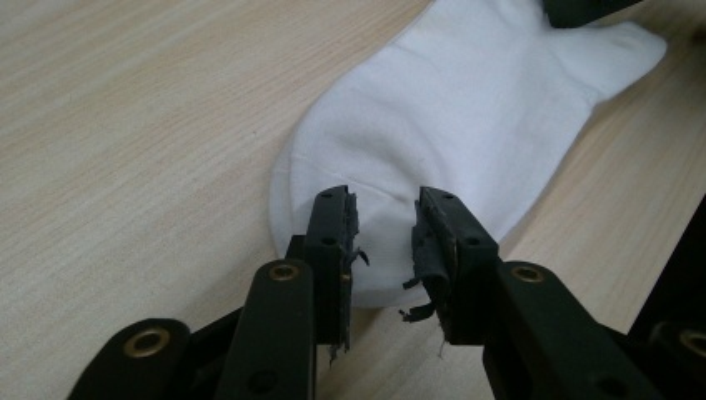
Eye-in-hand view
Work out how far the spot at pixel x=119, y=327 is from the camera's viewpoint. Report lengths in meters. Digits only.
0.100

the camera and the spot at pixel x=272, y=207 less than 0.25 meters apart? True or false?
true

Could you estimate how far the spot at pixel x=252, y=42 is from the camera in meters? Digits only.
0.144

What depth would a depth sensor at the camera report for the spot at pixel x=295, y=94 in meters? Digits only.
0.138

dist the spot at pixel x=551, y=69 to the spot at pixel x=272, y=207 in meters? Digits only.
0.135

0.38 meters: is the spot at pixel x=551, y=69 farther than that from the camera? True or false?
false

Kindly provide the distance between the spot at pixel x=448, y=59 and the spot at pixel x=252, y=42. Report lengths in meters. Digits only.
0.081

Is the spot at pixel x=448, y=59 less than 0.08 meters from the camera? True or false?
false

